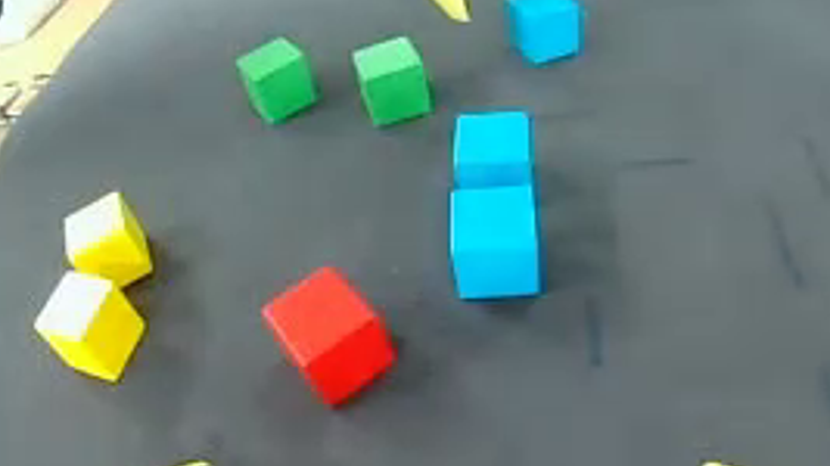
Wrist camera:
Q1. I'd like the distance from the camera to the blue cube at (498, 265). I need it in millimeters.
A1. 233

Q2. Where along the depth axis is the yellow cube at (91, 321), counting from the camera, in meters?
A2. 0.220

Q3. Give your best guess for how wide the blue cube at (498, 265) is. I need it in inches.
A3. 1.1

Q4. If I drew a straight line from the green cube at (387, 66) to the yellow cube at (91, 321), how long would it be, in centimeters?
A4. 17.9

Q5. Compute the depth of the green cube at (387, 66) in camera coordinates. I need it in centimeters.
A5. 30.8

